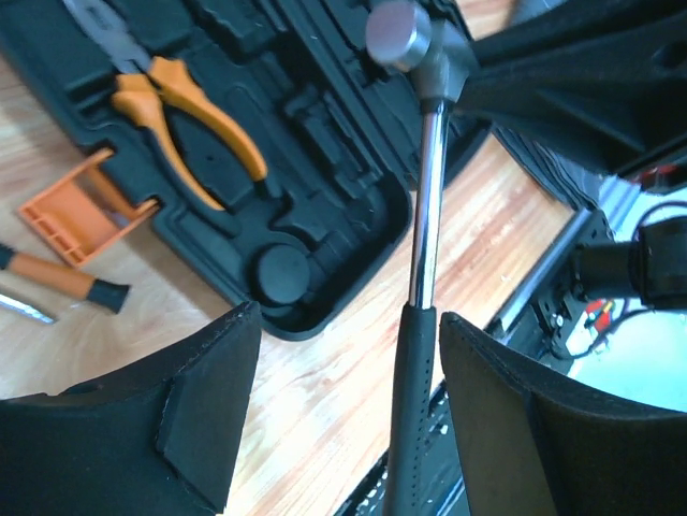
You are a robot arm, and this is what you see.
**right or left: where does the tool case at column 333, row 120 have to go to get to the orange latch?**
left

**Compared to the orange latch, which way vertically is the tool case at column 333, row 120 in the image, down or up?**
up

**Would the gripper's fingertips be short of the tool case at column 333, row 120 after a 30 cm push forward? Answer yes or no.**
no

